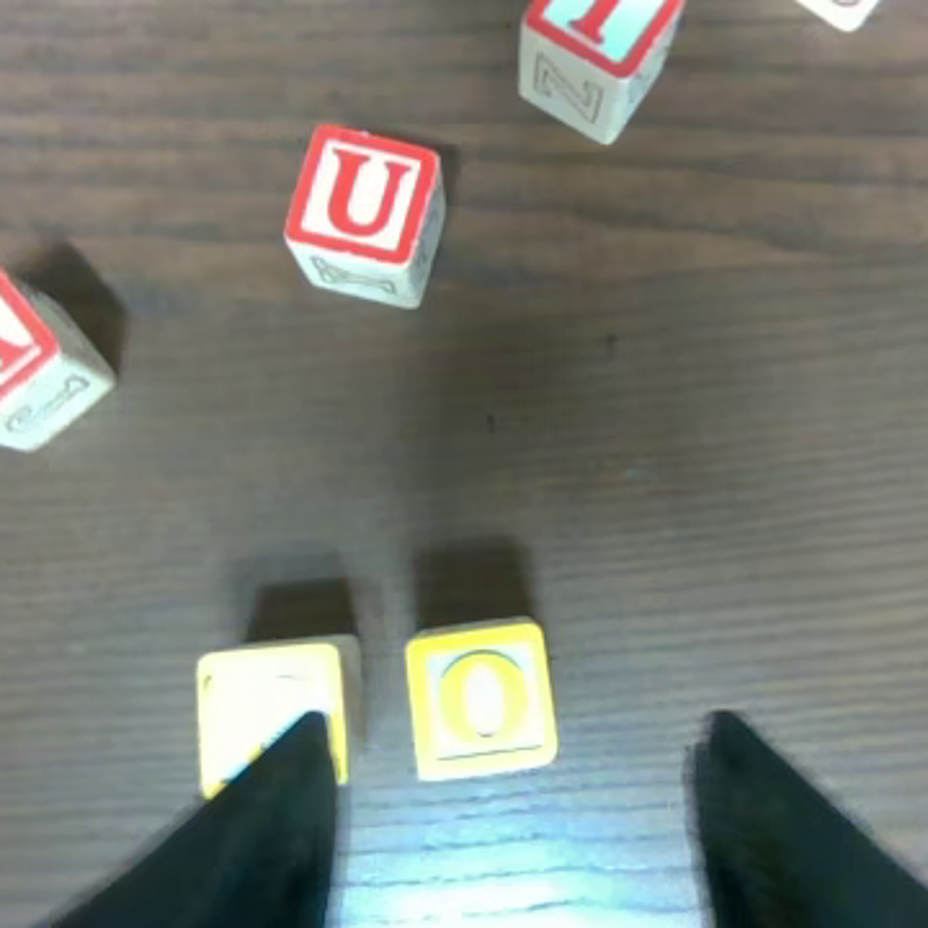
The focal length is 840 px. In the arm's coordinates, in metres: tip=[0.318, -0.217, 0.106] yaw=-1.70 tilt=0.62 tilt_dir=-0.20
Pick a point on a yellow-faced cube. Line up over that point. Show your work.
Yellow-faced cube: pixel (478, 666)
Going straight down, the gripper lands at: (483, 688)
Gap right in the picture ≈ -0.001 m
Gap up in the picture ≈ 0.005 m
Picture right, in the arm's axes = (cos(yaw), sin(yaw)) = (cos(-1.70), sin(-1.70)) = (-0.129, -0.992)
Picture up, in the arm's axes = (-sin(yaw), cos(yaw)) = (0.992, -0.129)
Move = gap right × picture right + gap up × picture up = -0.001 × (-0.129, -0.992) + 0.005 × (0.992, -0.129) = (0.005, 0.000) m
Target = tip + move = (0.318, -0.217) + (0.005, 0.000) = (0.323, -0.217) m
Distance to move = √(0.005² + 0.000²) = 0.005 m
Lined up before the move (within 0.02 m)? 0.005 < 0.02, so yes
